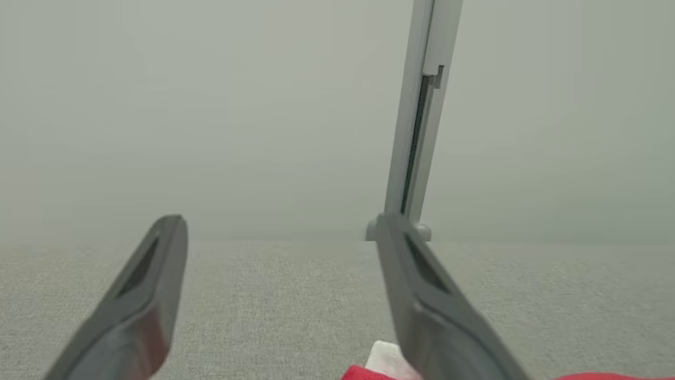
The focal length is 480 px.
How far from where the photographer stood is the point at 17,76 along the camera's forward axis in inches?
25.82

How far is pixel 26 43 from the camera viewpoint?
64.1 centimetres

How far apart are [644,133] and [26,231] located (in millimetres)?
1034

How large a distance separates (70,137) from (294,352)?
575 mm

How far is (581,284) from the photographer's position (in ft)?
1.455

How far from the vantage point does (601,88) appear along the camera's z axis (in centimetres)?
77.8

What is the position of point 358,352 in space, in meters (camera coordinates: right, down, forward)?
(0.014, 0.111, 0.327)

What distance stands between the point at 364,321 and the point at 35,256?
0.319m

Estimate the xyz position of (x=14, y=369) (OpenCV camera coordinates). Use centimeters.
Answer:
(-20.8, 11.6, 28.5)

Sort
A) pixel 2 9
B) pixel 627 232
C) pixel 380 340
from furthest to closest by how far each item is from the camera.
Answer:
pixel 627 232 → pixel 2 9 → pixel 380 340

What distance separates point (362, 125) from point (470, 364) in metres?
0.709

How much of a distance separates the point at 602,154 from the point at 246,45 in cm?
60.3

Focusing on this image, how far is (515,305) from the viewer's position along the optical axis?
15.70 inches

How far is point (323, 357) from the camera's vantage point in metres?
0.320

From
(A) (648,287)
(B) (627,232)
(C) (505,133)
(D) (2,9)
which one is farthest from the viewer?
(B) (627,232)

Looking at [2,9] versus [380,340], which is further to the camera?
[2,9]

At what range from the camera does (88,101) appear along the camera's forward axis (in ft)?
2.253

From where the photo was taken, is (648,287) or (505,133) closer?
(648,287)

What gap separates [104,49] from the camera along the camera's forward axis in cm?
66.2

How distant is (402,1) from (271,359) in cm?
56.3

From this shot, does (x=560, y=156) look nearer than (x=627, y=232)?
Yes

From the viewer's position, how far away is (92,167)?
0.728 meters

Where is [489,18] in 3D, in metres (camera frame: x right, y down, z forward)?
(0.218, -0.248, 0.712)
